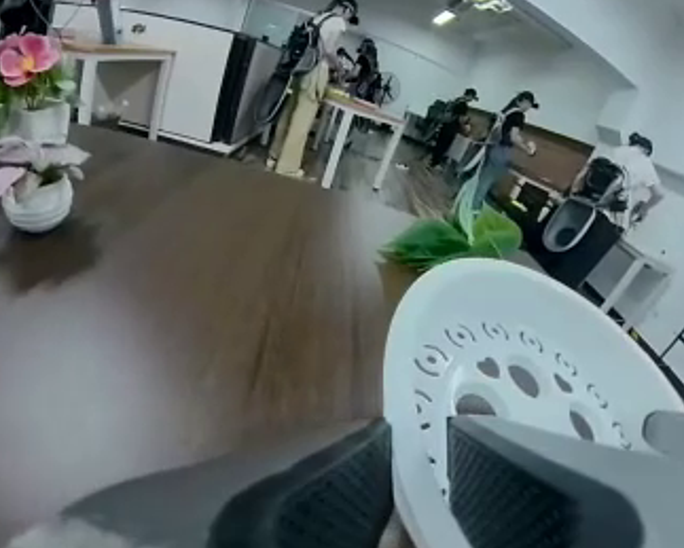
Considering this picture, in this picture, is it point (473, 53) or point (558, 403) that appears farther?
point (473, 53)

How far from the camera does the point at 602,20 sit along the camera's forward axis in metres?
1.69

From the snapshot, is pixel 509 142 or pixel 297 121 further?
pixel 509 142

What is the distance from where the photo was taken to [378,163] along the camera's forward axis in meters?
4.11

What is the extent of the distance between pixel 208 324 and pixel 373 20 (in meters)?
6.38

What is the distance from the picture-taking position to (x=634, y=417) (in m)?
0.15

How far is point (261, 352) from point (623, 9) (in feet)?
12.09

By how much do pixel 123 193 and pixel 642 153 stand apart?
2742 millimetres

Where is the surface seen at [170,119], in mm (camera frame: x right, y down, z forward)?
(-1429, -1214, 2379)

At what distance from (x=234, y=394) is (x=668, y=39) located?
412.1 centimetres

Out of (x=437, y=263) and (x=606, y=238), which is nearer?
(x=437, y=263)

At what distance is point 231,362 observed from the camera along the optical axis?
0.668 feet

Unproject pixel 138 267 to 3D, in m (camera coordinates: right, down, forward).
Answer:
(-0.163, -0.004, 0.245)

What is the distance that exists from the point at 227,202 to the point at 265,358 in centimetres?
22.8

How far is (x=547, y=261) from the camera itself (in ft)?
7.27

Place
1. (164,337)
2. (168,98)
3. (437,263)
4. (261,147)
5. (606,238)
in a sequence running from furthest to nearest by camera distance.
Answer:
(261,147) → (168,98) → (606,238) → (437,263) → (164,337)

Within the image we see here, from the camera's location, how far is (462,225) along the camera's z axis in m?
0.35

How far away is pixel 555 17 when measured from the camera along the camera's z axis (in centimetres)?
177.7

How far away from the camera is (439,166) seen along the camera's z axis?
5.37m

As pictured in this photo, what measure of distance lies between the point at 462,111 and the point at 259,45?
12.901ft

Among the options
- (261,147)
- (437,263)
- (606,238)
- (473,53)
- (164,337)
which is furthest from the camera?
(473,53)

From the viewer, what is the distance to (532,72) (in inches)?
148.14

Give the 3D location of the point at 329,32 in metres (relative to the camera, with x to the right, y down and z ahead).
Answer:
(-0.167, -1.786, 2.057)
